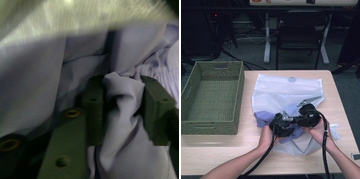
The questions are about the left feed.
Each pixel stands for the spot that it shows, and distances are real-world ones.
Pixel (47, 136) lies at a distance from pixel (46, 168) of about 2.0 cm.
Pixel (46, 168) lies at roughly 4.9 cm from the camera.
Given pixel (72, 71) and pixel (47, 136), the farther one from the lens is pixel (72, 71).
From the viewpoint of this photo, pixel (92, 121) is 8.0 cm away.
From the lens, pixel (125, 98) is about 8.7 cm away.
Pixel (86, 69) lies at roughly 10.3 cm from the camera.
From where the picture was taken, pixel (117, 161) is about 9.1 cm away.
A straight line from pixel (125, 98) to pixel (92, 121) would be 2.2 cm long.
